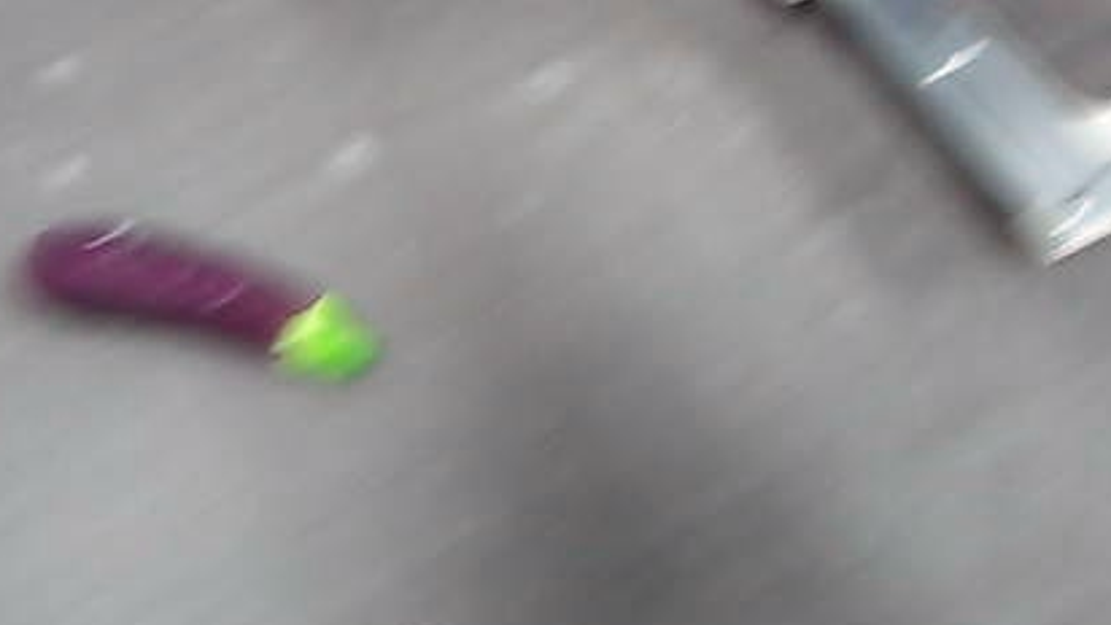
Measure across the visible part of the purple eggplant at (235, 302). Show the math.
True size: about 16.1 cm
Edges: (32, 244), (376, 343)
Size in the image = sqrt((376 - 32)^2 + (343 - 244)^2) = 358 px
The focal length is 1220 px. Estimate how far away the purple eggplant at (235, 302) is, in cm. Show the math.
Depth = focal length * true size / size in the image = 1220 * 16.1 / 358 = 54.9 cm
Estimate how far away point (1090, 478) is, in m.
0.407
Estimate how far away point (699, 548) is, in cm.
43.3
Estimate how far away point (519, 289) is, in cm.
50.2
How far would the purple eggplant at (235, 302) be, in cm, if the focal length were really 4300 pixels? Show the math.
Depth = focal length * true size / size in the image = 4300 * 16.1 / 358 = 193.4 cm
